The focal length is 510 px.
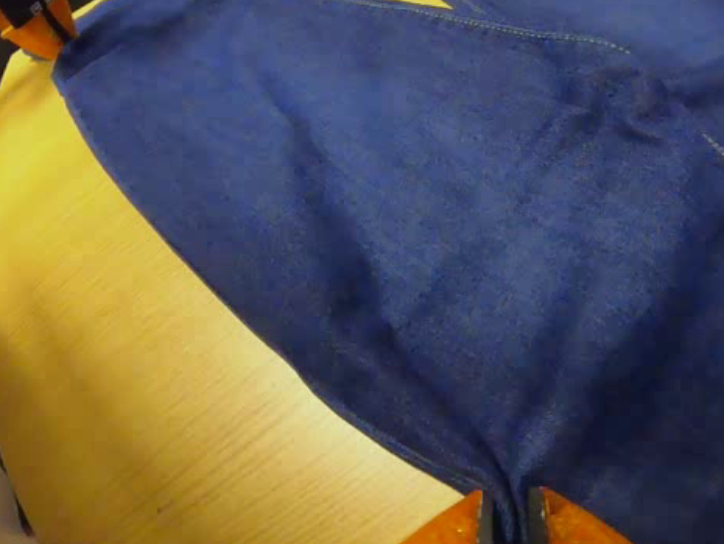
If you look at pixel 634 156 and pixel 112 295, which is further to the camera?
pixel 112 295

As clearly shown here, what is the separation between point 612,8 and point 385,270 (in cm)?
22.9

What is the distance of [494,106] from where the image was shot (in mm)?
215

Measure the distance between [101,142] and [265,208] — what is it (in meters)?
0.165

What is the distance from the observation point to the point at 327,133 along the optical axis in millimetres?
233

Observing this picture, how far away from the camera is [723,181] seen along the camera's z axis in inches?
6.61

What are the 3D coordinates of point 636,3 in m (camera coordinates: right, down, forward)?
(0.154, -0.194, 0.236)

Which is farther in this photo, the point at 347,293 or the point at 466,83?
the point at 466,83

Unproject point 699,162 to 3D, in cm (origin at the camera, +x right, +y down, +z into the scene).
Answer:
(13.9, -5.6, 17.3)

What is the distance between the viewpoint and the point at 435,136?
0.215 metres

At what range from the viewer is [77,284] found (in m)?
0.244

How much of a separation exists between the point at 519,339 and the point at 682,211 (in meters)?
0.088

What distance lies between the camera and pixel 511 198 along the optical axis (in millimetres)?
190

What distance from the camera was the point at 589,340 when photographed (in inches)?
6.13

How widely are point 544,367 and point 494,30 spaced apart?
21.1cm

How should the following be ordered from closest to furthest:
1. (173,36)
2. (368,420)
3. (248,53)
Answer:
(368,420) → (248,53) → (173,36)

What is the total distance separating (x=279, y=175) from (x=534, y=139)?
0.379 ft

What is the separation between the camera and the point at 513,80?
221mm

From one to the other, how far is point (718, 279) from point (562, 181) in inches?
3.01

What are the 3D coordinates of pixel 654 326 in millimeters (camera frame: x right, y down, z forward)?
(100, 21, 151)

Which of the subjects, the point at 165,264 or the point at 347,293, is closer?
the point at 347,293

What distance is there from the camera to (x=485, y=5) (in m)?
0.262

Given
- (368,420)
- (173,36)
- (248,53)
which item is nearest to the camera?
(368,420)
